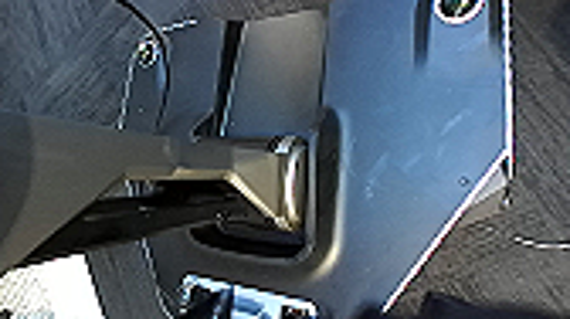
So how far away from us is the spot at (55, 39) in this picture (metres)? Close to 1.204 metres.
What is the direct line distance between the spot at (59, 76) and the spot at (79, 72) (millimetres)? Best guess: 124 millimetres.
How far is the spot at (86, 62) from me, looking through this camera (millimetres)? Looks like 1135 millimetres.
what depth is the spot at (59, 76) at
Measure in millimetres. It's about 1195 millimetres away.
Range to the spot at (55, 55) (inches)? Somewhere near 47.4 inches.
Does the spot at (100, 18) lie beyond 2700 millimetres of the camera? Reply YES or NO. NO.
